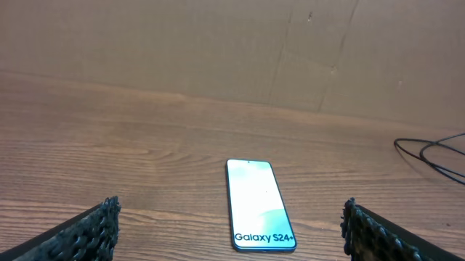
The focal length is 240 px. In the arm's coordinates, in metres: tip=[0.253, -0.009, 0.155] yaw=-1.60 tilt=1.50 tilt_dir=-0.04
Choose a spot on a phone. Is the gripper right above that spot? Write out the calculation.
Phone: at (259, 205)
Where the gripper would land: below the image
Offset right in the image: about 0.065 m
Offset up in the image: about 0.157 m
Image right, in the arm's axes = (cos(yaw), sin(yaw)) = (cos(-1.60), sin(-1.60)) = (-0.029, -1.000)
Image up, in the arm's axes = (-sin(yaw), cos(yaw)) = (1.000, -0.029)
Move = offset right * image right + offset up * image up = 0.065 * (-0.029, -1.000) + 0.157 * (1.000, -0.029) = (0.155, -0.070) m
New position = tip + move = (0.253, -0.009) + (0.155, -0.070) = (0.408, -0.079) m
Distance to move = sqrt(0.155^2 + (-0.070)^2) = 0.170 m
Lined up (within 0.02 m)? 0.170 >= 0.02, so no
